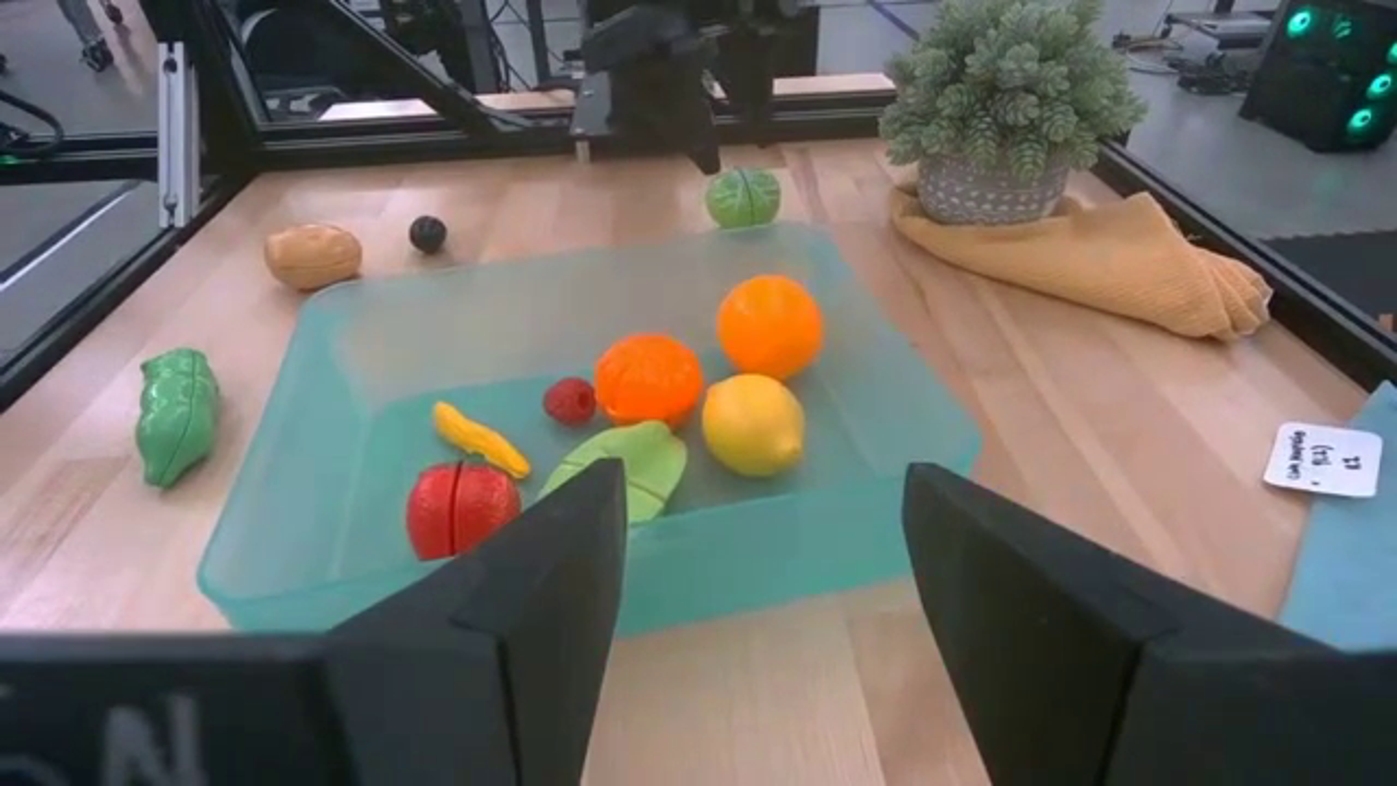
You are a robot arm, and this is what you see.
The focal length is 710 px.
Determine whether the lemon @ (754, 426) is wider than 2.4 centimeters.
Yes.
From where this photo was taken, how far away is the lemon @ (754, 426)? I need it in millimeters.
296 millimeters.
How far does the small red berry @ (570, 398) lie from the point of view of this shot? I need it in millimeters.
344 millimeters.
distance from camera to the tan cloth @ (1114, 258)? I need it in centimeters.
41.3 centimeters.
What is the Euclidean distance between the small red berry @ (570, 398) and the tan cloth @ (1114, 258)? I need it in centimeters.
32.6 centimeters.
